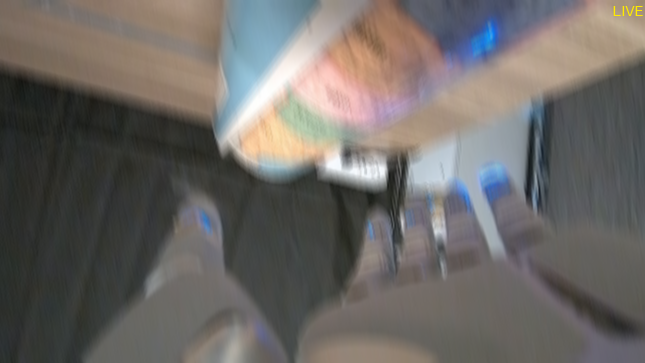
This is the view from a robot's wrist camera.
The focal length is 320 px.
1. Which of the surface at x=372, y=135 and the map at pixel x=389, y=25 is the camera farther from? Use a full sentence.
As for the surface at x=372, y=135 and the map at pixel x=389, y=25, the farther away is the surface at x=372, y=135.
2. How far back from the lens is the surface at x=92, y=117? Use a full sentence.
The picture puts the surface at x=92, y=117 at a depth of 26.5 inches.
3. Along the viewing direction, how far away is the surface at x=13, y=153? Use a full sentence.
The surface at x=13, y=153 has a depth from the camera of 25.3 inches.
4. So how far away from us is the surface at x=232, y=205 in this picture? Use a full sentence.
The camera is separated from the surface at x=232, y=205 by 28.7 inches.
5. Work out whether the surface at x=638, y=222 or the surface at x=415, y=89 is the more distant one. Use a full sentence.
Between the surface at x=638, y=222 and the surface at x=415, y=89, the more distant from the lens is the surface at x=638, y=222.
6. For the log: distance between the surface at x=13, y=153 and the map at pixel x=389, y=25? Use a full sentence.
The vector from the surface at x=13, y=153 to the map at pixel x=389, y=25 has a length of 33.1 inches.
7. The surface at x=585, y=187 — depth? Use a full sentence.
The surface at x=585, y=187 appears at a camera distance of 55.5 inches.
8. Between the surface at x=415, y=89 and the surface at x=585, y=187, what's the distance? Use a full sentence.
The surface at x=415, y=89 and the surface at x=585, y=187 sit about 66.1 inches from each other.
